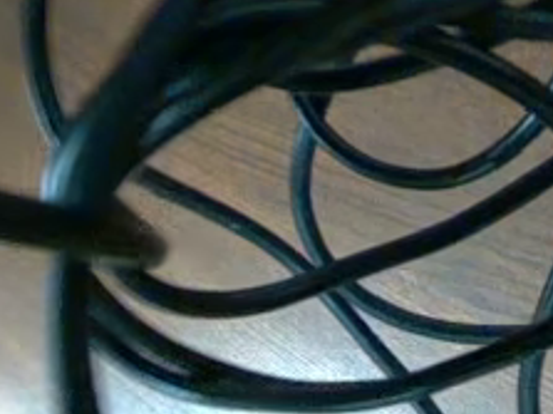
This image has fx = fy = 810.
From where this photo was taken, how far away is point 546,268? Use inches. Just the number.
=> 10.7
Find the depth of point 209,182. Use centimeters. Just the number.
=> 42.2
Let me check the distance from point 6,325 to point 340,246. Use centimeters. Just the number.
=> 31.9
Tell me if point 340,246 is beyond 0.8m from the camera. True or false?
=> false
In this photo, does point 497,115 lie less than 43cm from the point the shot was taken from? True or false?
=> true
